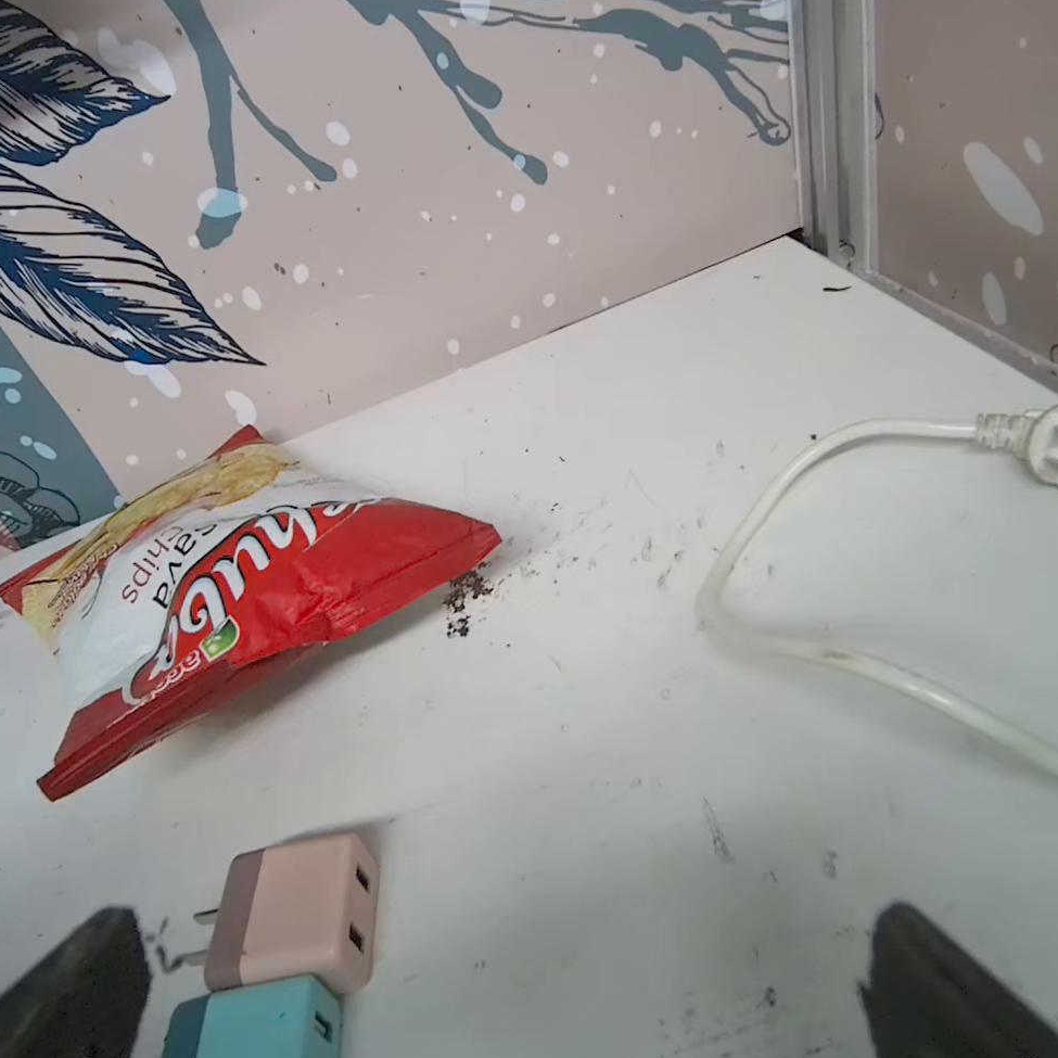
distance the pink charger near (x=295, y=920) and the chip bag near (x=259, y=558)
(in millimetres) 144 millimetres.
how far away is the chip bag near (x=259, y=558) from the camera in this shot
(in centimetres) 32.0 centimetres.
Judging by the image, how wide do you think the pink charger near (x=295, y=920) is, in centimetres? 5.1 centimetres.
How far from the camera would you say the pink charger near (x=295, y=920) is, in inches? 8.9 inches.
